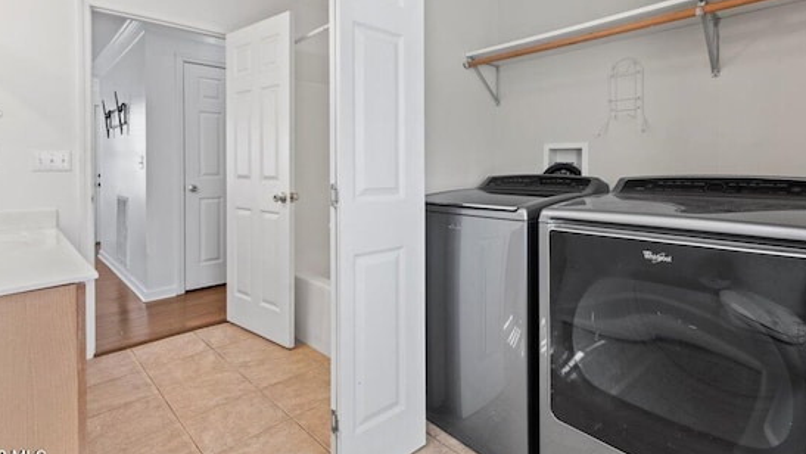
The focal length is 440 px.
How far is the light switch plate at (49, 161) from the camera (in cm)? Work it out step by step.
Edge pixels: (32, 161), (72, 161)
True size ≈ 20.4 cm
Size in the image = 72 - 32 = 40 px
Depth = focal length * true size / size in the image = 440 * 20.4 / 40 = 224.4 cm
